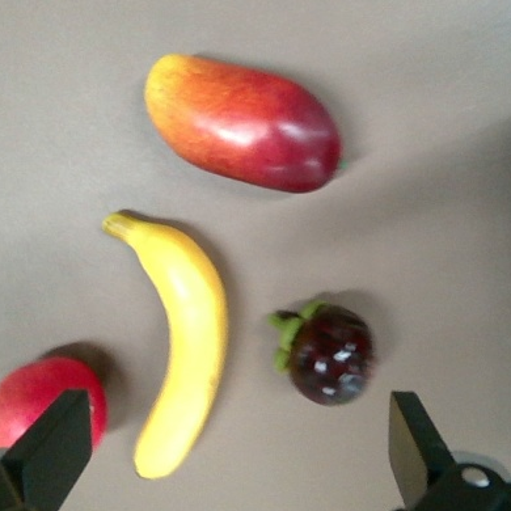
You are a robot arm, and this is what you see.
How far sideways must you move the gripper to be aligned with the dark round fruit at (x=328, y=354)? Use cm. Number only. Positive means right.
4.4
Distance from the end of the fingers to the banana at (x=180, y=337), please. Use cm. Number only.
16.8
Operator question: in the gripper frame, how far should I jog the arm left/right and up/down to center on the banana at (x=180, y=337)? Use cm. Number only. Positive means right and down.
-4.8, 2.3
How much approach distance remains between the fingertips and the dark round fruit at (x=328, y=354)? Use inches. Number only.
5.4
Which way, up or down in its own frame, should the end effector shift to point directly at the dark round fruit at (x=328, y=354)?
down
